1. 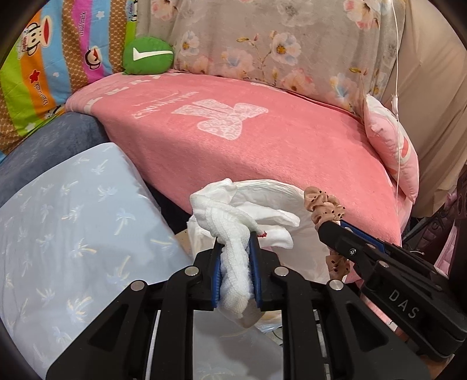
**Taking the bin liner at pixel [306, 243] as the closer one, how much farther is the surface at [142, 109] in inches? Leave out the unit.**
3.5

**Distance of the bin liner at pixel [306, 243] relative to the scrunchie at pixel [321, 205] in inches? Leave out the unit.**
9.7

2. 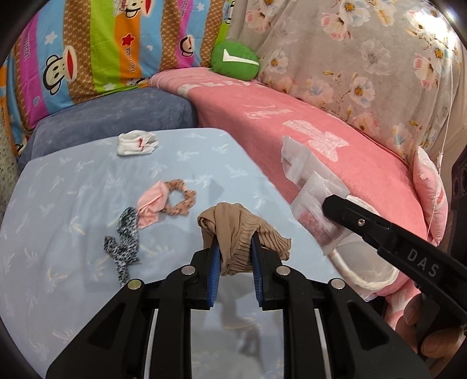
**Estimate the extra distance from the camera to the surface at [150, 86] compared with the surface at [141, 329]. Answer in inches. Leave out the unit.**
29.9

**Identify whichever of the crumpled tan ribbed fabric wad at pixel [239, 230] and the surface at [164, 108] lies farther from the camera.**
surface at [164, 108]

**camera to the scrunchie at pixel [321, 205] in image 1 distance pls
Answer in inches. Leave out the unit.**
5.5

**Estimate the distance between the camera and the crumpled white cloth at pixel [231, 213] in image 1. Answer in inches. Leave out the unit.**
4.4

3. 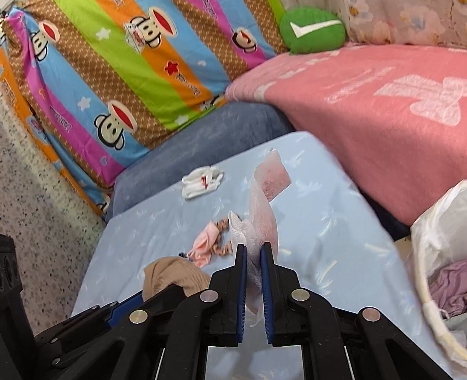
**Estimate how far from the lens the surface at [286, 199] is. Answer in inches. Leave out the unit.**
14.1

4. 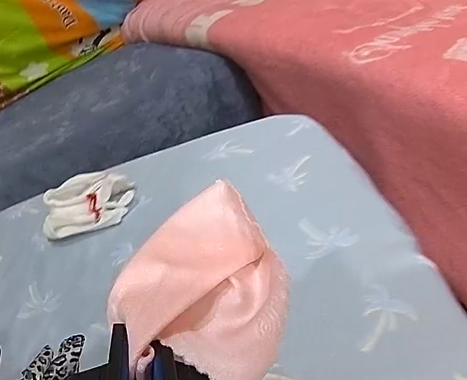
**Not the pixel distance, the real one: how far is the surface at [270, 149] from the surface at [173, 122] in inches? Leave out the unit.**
12.2

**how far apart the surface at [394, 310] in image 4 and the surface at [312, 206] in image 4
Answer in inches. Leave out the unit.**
4.9

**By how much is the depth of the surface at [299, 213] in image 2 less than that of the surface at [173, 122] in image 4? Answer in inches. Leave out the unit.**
21.9

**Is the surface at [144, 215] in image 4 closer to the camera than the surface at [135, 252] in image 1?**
no

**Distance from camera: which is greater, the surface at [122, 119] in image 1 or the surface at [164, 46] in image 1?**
surface at [164, 46] in image 1

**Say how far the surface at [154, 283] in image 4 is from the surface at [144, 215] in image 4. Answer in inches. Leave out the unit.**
11.5

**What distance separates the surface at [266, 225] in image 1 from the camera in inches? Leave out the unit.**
5.6

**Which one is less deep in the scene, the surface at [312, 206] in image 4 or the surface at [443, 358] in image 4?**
surface at [443, 358] in image 4

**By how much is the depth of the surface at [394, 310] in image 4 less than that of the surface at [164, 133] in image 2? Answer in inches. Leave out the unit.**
7.1

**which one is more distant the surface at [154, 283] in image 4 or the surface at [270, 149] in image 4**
surface at [270, 149] in image 4

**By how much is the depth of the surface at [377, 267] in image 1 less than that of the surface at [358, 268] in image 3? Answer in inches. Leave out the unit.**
6.0

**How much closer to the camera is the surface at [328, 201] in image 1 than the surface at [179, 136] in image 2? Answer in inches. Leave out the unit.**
11.7

